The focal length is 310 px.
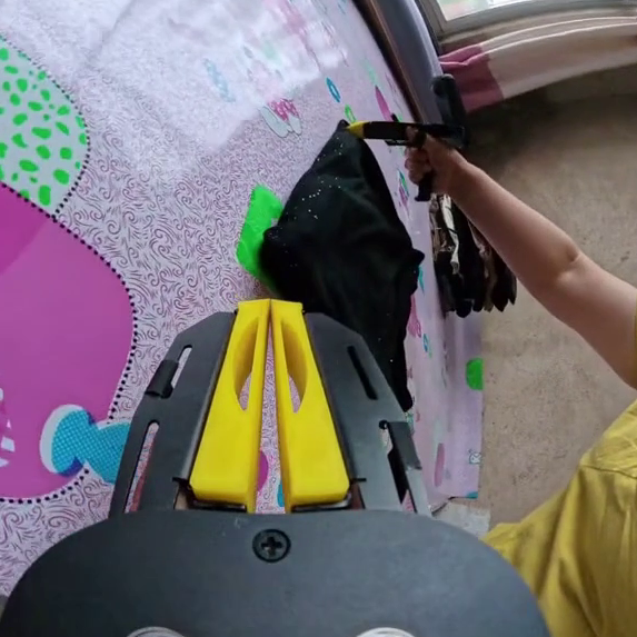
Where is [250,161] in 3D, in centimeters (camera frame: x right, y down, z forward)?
(-5.4, -12.9, 23.3)

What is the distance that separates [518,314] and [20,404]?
137.8 centimetres

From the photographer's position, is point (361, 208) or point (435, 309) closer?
point (361, 208)

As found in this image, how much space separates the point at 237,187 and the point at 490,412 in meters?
1.16

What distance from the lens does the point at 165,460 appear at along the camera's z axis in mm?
63

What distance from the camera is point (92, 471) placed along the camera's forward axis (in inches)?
4.33

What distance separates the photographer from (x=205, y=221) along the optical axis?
187 mm

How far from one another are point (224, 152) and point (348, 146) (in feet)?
0.66

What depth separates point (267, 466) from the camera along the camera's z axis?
0.23 meters

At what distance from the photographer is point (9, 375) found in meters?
0.09

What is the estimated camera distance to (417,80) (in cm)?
106.7

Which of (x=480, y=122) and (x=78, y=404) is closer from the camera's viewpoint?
(x=78, y=404)

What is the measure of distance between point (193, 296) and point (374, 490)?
149mm

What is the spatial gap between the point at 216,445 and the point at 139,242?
126mm

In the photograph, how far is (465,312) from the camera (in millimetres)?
1062

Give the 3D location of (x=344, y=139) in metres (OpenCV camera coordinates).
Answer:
(0.037, -0.226, 0.358)

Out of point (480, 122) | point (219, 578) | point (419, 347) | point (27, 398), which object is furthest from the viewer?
point (480, 122)

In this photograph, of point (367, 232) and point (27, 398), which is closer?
point (27, 398)

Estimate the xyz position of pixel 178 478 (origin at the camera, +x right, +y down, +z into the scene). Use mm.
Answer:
(-31, 37, 61)

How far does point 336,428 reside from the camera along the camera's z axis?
0.254ft

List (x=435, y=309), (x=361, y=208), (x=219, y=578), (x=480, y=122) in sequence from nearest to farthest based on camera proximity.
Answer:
(x=219, y=578), (x=361, y=208), (x=435, y=309), (x=480, y=122)

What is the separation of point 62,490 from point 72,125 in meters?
0.18

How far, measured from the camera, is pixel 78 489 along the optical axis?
4.02 inches
